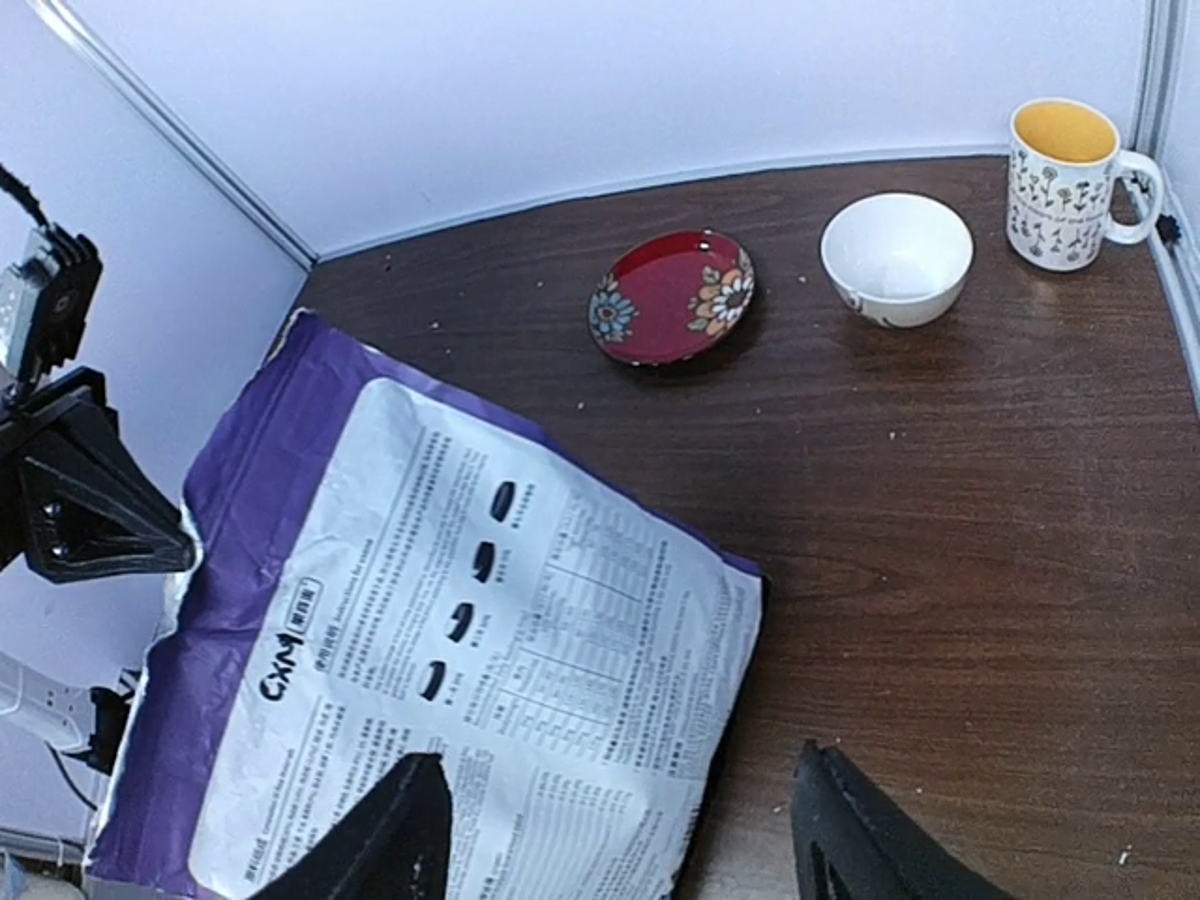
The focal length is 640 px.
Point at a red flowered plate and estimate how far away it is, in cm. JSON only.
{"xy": [677, 291], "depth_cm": 57.0}
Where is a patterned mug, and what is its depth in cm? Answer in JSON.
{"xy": [1047, 233], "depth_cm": 39.6}
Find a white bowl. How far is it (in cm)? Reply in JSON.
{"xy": [897, 252], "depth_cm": 46.9}
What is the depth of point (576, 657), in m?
0.284
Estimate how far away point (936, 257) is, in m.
0.445
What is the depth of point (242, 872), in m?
0.185
